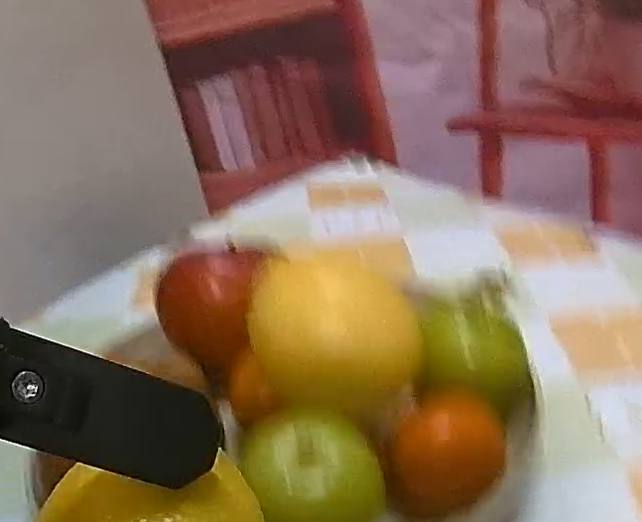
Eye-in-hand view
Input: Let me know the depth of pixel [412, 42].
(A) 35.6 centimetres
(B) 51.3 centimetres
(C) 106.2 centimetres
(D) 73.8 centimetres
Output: D
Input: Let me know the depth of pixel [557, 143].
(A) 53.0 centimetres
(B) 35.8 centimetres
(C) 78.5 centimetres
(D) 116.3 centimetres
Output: C
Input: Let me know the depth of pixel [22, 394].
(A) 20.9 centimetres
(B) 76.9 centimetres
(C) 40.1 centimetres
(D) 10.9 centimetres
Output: D
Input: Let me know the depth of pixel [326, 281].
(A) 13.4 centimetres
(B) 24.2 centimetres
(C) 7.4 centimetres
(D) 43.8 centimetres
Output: B
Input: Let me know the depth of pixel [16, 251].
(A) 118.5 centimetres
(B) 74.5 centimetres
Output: A
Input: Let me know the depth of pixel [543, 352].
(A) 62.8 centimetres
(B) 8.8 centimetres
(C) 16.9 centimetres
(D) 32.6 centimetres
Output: D
